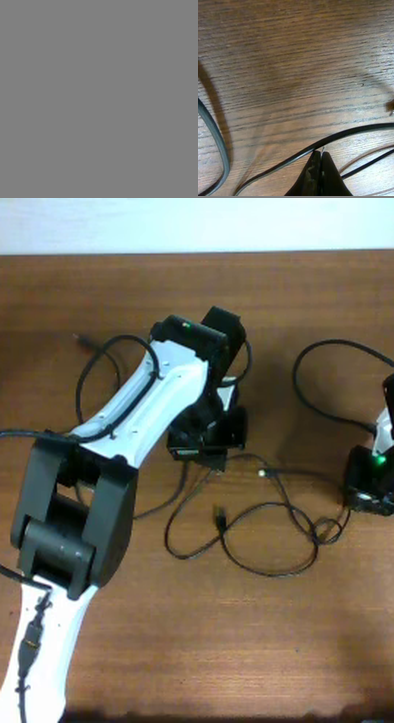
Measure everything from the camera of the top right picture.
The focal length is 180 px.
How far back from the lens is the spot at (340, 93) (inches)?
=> Roughly 4.1 inches.
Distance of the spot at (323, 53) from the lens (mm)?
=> Roughly 88 millimeters.
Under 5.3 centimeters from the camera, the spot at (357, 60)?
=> No.
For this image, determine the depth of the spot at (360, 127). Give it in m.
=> Roughly 0.123 meters.
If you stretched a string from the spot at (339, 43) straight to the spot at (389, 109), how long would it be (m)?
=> Roughly 0.064 meters.
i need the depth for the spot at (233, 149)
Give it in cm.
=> Roughly 12.2 centimeters.
